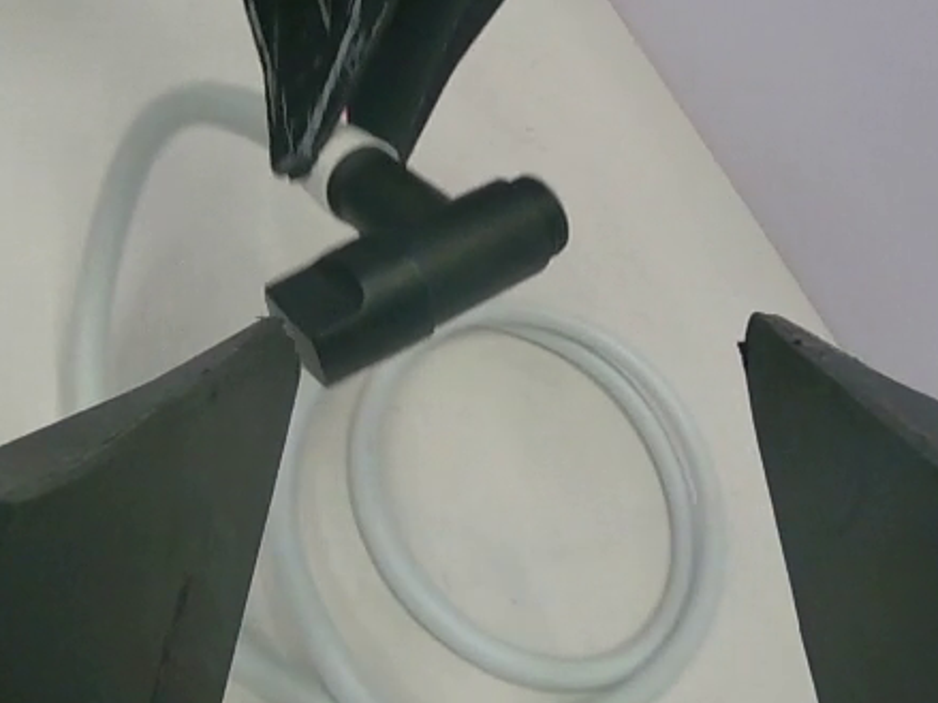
Input: What distance lies between the long thin white flexible hose seen at (614, 684) and the tips of the gripper?
1) 614 mm
2) 172 mm
3) 325 mm
4) 1159 mm
Output: 3
Input: Left or right: where is the black connector seen at (428, 257) relative to the jaws?
1) left
2) right
Output: 1
Input: If the end effector travels 10 mm straight along where it's pointed, does it stop short of the black connector seen at (428, 257)?
1) No
2) Yes
Output: 2
